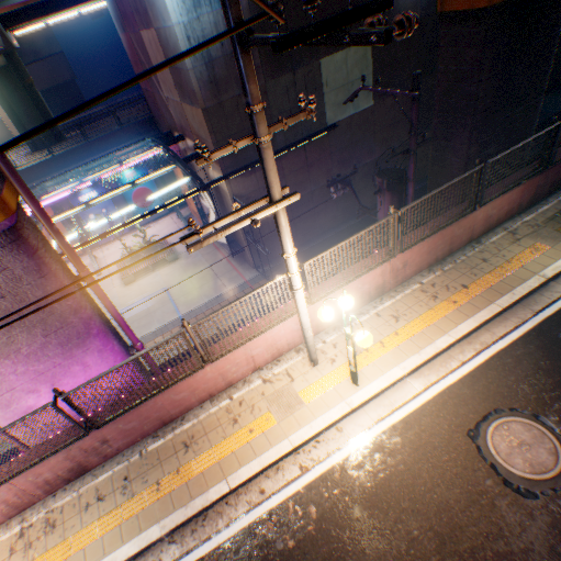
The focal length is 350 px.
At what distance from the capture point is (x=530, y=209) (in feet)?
34.4

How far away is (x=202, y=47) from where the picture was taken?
232 cm

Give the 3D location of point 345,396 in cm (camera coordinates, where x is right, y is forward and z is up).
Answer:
(130, 721, -239)

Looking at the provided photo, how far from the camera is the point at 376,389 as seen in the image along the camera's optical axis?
722 centimetres

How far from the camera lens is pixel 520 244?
31.3ft

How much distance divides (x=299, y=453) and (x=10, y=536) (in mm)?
5856

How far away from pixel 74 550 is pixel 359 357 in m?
6.62

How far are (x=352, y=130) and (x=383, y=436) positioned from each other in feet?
56.9

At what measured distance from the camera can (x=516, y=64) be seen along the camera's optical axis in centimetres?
988

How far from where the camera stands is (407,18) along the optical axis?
2501 mm

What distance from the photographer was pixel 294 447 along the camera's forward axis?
6.63m

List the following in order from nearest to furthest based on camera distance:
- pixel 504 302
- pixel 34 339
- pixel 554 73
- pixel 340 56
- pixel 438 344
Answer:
pixel 34 339
pixel 438 344
pixel 504 302
pixel 340 56
pixel 554 73

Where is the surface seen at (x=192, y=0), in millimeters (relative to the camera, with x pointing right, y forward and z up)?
(-3326, 13330, 10393)

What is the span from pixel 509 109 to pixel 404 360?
8.10 metres

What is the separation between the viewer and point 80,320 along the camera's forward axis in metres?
7.01

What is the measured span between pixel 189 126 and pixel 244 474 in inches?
670

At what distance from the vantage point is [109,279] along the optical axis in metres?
23.6

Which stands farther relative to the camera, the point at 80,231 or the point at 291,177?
the point at 80,231

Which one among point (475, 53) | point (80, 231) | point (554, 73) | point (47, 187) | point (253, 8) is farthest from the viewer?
point (554, 73)

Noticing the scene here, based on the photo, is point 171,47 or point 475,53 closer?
point 475,53

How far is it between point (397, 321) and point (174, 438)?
18.6ft

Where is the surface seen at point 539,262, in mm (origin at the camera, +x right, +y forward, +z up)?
(6130, 8948, 388)

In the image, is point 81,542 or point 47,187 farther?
point 47,187
